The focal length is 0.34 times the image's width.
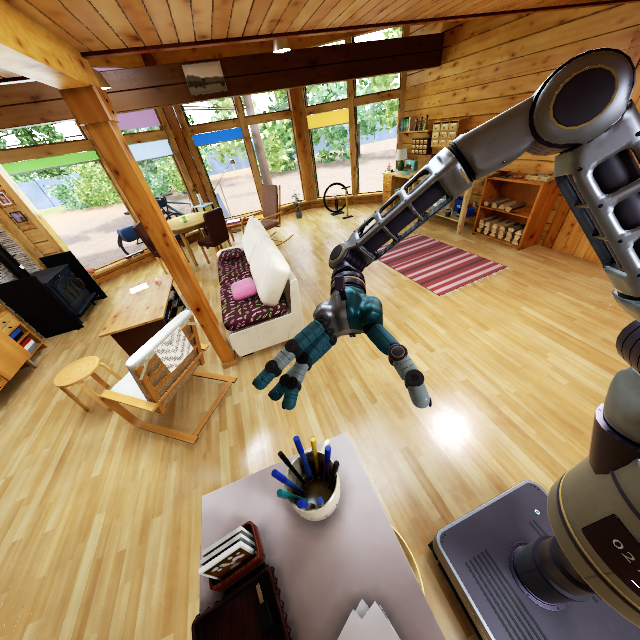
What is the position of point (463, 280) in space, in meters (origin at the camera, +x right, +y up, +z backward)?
(1.904, 0.524, -3.254)

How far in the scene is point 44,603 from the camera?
138.6 cm

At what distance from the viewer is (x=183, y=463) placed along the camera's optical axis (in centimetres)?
189.0

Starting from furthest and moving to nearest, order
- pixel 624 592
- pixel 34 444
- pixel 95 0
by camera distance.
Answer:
1. pixel 34 444
2. pixel 95 0
3. pixel 624 592

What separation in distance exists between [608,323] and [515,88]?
132.86 inches

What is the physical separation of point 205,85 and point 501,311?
4822mm

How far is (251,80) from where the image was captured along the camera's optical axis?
3.534 meters

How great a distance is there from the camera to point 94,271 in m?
4.764

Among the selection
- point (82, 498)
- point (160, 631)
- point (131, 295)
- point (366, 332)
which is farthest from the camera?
point (131, 295)

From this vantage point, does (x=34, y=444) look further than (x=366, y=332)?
Yes

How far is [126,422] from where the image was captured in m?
2.253

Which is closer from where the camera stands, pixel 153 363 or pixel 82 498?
pixel 153 363

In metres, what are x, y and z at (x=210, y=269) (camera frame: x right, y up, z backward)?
(-2.091, 0.965, -4.685)

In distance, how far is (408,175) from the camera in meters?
5.189

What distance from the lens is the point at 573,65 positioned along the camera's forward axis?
0.338 metres

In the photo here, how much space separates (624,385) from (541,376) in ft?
6.477

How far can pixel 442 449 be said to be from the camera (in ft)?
5.637

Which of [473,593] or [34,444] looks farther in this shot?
[34,444]

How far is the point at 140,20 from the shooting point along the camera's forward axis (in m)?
1.061

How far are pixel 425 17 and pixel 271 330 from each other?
8.672ft

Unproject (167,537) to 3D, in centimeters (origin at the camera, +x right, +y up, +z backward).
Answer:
(-96.0, -136.9, -154.4)

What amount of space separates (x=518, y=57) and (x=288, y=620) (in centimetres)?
560.8

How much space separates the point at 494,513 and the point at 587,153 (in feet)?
5.052
